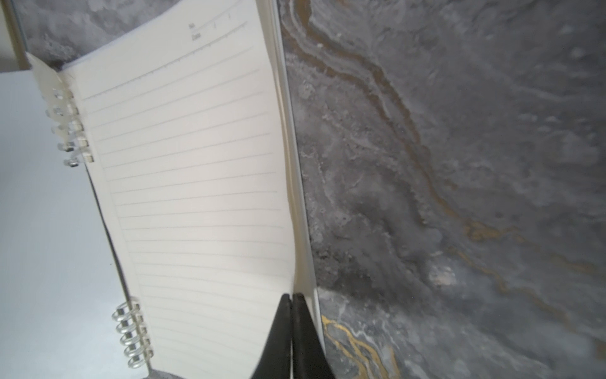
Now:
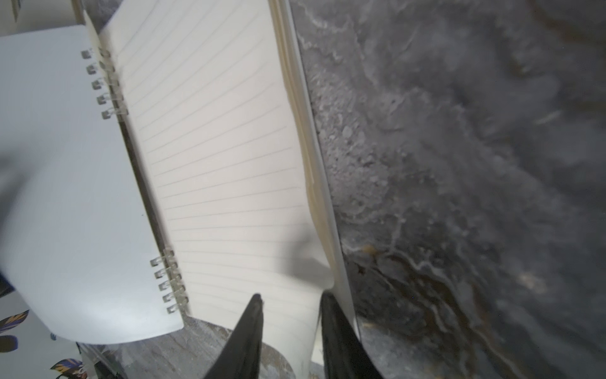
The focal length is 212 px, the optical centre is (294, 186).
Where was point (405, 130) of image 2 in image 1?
[351, 238]
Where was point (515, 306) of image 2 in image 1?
[415, 364]
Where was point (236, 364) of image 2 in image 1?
on the gripper
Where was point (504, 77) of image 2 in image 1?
[414, 221]
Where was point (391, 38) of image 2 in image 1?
[345, 172]
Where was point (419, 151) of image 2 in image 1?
[360, 255]
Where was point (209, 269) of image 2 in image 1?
[170, 321]
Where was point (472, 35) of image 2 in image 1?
[396, 189]
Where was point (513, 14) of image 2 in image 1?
[420, 184]
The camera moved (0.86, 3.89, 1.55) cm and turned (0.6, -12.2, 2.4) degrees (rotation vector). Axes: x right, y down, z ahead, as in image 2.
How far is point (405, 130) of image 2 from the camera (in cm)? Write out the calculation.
In image 1: (351, 238)
Lens distortion: small
Corrected for the turn = (351, 238) rotated by (-0.6, 12.2, -2.4) degrees = (406, 241)
Disparity in y = 241 - 130 = 111 px
Pixels from centre = 241 - 186 = 55 px
Depth = (focal length · move down - pixels from centre · move ahead) / disparity = (212 · 3.89 - 55 · 1.55) / 111 = (824.68 - 85.25) / 111 = 739.43 / 111 = 6.7 cm
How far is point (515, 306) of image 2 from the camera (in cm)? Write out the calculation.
In image 1: (415, 364)
Lens distortion: small, but non-square pixels can throw off triangulation
Depth ≈ 6.5 cm
